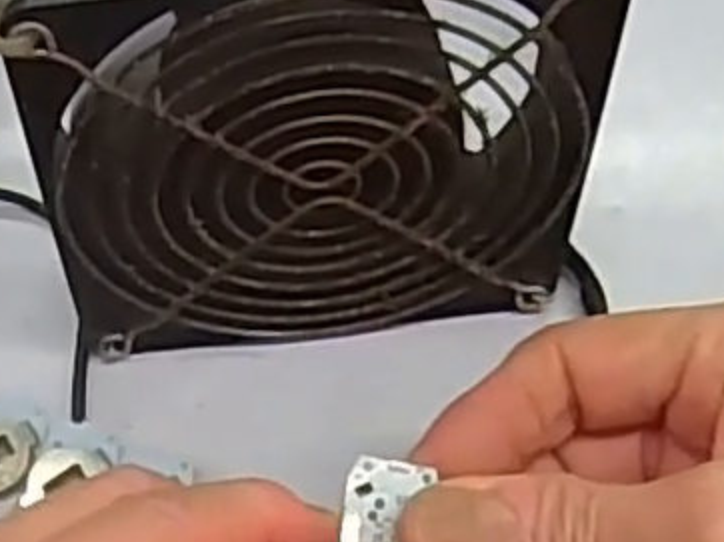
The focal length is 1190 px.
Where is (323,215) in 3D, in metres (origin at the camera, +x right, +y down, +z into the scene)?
(-0.009, -0.012, 0.262)

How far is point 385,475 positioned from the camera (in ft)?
0.726

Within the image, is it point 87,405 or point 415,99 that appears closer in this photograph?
point 415,99

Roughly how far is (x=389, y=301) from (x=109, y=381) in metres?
0.072

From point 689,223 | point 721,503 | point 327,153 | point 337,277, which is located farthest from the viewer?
point 689,223

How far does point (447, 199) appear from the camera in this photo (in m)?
0.267

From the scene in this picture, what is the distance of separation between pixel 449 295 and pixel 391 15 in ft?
0.314

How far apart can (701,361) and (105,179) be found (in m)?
0.119

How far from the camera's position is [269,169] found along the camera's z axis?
248mm

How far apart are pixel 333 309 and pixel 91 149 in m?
0.082

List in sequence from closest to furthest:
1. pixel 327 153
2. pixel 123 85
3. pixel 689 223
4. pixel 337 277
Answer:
pixel 123 85, pixel 327 153, pixel 337 277, pixel 689 223

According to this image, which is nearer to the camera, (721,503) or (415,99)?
(721,503)

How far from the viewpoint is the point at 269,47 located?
0.219 meters

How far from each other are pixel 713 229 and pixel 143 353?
6.10 inches

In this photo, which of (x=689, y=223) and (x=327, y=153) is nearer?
(x=327, y=153)

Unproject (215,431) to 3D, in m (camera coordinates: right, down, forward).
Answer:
(-0.035, 0.038, 0.287)

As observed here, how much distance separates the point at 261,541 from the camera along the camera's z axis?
0.195 metres

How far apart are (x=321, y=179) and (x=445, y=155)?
1.04 inches

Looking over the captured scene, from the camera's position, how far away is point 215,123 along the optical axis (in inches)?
9.21

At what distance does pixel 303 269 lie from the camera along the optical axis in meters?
0.278

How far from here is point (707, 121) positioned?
14.02 inches

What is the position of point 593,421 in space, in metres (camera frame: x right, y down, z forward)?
(0.043, 0.028, 0.233)

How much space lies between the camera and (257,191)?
254 millimetres
